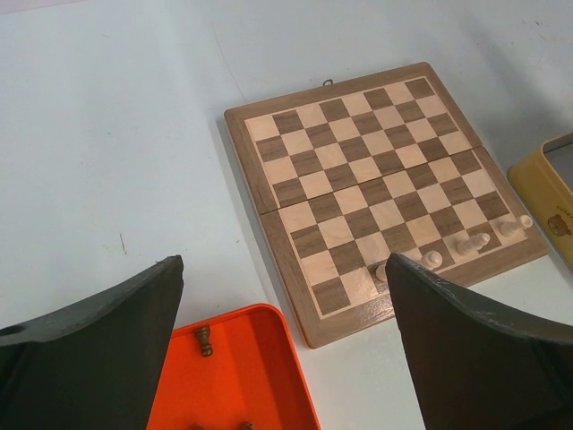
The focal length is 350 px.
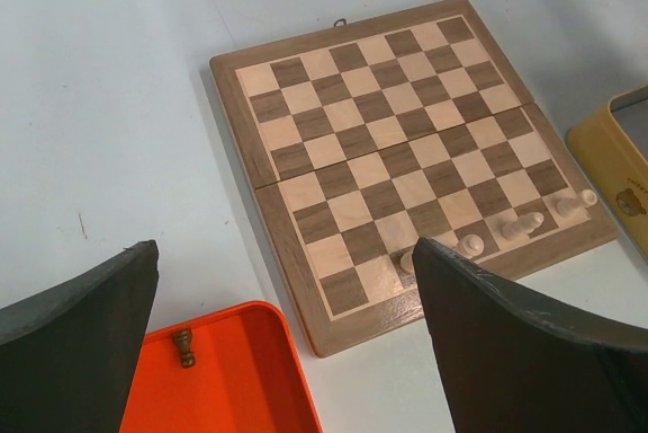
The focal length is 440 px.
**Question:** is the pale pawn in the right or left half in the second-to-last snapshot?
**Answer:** right

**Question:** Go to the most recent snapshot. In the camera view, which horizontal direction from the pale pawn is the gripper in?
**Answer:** left

